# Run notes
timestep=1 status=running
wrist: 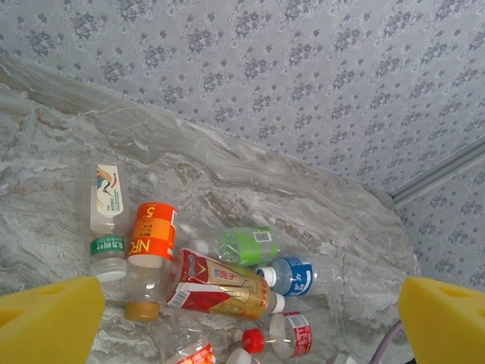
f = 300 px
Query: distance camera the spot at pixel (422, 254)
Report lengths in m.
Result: 0.872
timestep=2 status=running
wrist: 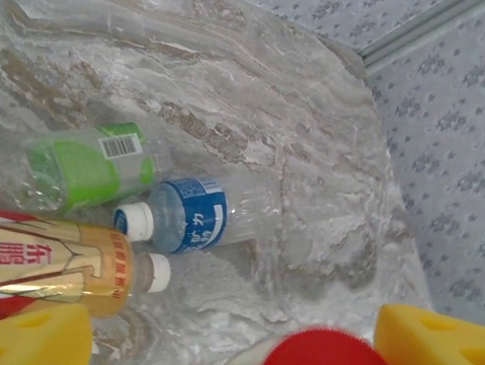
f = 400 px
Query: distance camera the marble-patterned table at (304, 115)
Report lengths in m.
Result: 0.587
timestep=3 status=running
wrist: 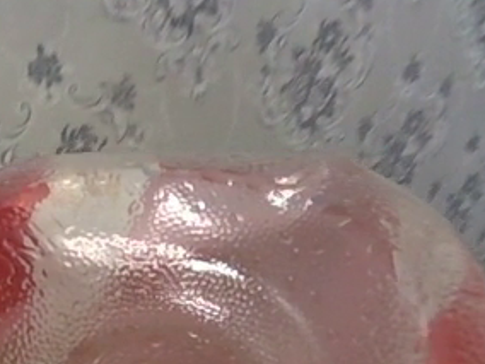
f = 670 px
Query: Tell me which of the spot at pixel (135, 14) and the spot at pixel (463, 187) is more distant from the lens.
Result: spot at pixel (463, 187)
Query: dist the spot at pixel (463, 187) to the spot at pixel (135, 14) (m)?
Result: 0.256
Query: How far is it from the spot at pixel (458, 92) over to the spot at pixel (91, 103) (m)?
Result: 0.211
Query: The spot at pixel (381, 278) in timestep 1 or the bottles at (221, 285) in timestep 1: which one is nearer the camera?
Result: bottles at (221, 285) in timestep 1
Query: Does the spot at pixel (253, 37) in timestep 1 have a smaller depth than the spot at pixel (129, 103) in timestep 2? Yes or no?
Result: no
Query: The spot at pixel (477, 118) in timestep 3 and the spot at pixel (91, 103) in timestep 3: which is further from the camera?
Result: spot at pixel (477, 118) in timestep 3
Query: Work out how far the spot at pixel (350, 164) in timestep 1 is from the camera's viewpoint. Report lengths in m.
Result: 0.834
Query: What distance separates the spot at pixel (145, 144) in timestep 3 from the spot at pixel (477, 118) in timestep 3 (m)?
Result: 0.213
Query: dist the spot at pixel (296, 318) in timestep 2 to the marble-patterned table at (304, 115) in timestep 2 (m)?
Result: 0.285
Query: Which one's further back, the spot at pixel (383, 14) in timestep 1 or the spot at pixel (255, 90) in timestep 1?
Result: spot at pixel (255, 90) in timestep 1
